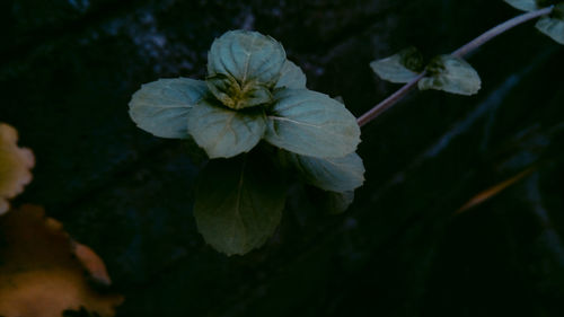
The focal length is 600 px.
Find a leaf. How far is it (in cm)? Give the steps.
Pixel: (238, 204)
Opposite edges: (221, 252), (255, 159)
Span in the image = √((255 - 221)² + (252 - 159)²) = 99 px
Actual span ≈ 2.8 cm
Depth = focal length · actual span / span in the image = 600 · 2.8 / 99 = 17.0 cm
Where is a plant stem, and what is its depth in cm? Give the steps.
Pixel: (456, 53)
Opposite edges: (357, 121), (553, 6)
Span in the image = √((553 - 357)² + (121 - 6)²) = 227 px
Actual span ≈ 7.9 cm
Depth = focal length · actual span / span in the image = 600 · 7.9 / 227 = 20.9 cm
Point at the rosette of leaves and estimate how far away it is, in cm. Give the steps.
Pixel: (252, 137)
Opposite edges: (177, 78), (344, 207)
Span in the image = √((344 - 177)² + (207 - 78)²) = 211 px
Actual span ≈ 6.0 cm
Depth = focal length · actual span / span in the image = 600 · 6.0 / 211 = 17.1 cm
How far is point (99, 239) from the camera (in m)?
0.25
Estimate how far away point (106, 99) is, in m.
0.23
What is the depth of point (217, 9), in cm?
24.3
